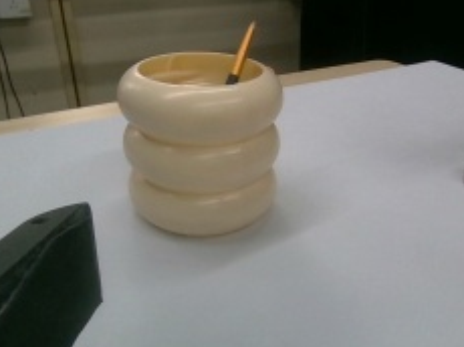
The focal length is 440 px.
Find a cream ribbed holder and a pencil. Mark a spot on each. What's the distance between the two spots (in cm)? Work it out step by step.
Cream ribbed holder: at (202, 134), depth ≈ 24.4 cm
Pencil: at (247, 39), depth ≈ 29.1 cm
Gap in the image plane ≈ 7.3 cm
Depth gap = 29.1 - 24.4 = 4.7 cm
Straight-line distance = sqrt(gap in the image plane^2 + depth gap^2) = sqrt(7.3^2 + 4.7^2) = 8.7 cm
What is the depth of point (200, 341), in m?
0.213
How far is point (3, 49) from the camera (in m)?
1.277
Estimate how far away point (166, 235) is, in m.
0.285
